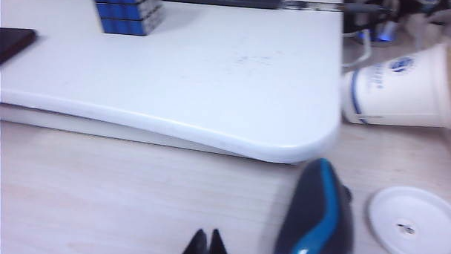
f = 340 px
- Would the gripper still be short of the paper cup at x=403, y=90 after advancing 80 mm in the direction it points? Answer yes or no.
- Yes.
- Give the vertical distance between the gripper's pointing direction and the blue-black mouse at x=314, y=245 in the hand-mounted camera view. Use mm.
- It's 81 mm down.
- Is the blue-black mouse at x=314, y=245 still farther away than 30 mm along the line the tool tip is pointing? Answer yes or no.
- Yes.
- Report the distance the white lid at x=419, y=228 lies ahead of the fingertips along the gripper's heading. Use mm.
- Approximately 108 mm.
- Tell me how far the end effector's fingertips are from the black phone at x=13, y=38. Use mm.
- Around 402 mm to the black phone at x=13, y=38.
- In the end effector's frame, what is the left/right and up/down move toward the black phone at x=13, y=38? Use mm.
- Go 259 mm left and 59 mm down.
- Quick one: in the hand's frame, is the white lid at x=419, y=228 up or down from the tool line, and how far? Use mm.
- Move the gripper 131 mm down.
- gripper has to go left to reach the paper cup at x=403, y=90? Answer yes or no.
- No.
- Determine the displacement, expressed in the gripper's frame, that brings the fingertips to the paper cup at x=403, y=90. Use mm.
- It's 143 mm right, 61 mm down and 194 mm forward.
